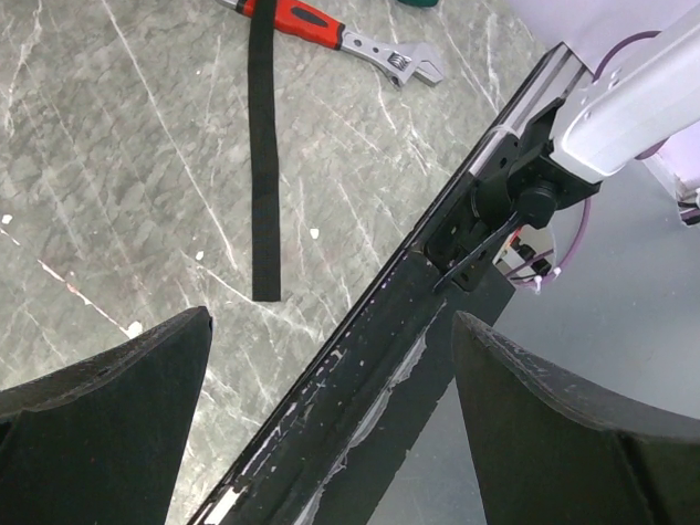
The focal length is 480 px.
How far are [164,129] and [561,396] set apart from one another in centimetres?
41.2

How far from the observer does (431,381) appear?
1.519ft

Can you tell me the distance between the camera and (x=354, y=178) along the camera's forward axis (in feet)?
1.571

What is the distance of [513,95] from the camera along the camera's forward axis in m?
0.596

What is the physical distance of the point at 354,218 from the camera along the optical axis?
1.543 ft

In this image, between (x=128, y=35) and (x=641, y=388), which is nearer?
(x=128, y=35)

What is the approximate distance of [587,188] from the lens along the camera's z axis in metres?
0.391

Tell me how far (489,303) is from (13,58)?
0.486m

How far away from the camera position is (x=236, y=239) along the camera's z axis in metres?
0.421

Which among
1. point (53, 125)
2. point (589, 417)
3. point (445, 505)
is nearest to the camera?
point (589, 417)

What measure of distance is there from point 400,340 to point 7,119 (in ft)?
1.246

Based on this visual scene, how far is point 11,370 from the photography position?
33.9cm

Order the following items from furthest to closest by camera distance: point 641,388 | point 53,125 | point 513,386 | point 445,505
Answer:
point 641,388 → point 445,505 → point 53,125 → point 513,386

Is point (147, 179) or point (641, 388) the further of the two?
point (641, 388)

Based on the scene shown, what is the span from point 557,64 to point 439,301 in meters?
0.385

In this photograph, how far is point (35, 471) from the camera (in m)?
0.067

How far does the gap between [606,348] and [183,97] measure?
1.766 ft

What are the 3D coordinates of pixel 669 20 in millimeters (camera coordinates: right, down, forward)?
(372, -281, 550)

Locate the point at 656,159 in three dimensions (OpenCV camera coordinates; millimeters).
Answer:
(435, -146, 672)

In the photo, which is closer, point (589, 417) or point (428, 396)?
point (589, 417)

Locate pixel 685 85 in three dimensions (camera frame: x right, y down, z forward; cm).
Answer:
(20.9, -11.0, 29.4)

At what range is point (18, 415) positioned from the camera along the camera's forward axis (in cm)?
6.6

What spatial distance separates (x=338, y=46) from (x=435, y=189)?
0.179 metres
